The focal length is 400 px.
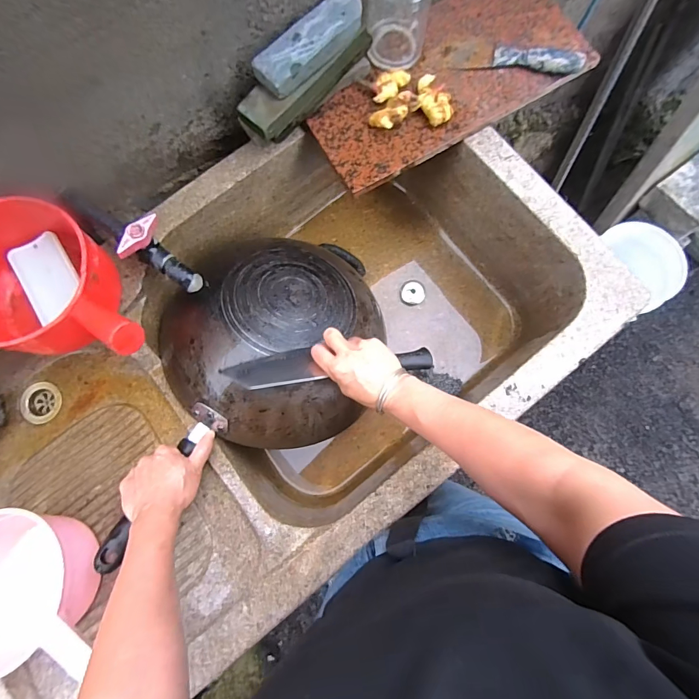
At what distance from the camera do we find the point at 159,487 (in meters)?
0.46

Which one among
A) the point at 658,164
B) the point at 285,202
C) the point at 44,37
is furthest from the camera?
the point at 658,164

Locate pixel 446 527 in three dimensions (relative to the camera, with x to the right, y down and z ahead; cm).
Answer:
(10.5, 19.3, 42.7)

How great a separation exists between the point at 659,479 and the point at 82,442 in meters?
1.63

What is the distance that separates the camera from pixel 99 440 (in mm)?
578

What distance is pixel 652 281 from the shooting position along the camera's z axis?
1.16 meters

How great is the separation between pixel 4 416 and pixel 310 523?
19.32 inches

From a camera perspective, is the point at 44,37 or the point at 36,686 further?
the point at 36,686

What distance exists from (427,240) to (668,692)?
74.3cm

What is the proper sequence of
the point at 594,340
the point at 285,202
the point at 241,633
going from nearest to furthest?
the point at 241,633
the point at 594,340
the point at 285,202

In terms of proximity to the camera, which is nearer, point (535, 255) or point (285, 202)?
point (535, 255)

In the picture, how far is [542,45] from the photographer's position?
610 mm

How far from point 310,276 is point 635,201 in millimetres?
1220

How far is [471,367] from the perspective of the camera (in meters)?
0.76

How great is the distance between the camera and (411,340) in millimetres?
757

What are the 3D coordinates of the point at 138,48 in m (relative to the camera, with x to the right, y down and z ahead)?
(-0.230, -0.327, 0.431)

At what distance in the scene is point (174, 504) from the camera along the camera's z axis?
17.64 inches

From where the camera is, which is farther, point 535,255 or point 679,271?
point 679,271

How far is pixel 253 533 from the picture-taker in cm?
50.2

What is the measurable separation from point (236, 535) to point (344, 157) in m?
0.54

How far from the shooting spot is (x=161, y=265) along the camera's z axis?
0.49 meters

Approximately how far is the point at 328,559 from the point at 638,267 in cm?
119.4

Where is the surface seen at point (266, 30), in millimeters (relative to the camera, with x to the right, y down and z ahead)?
(-106, -405, 506)
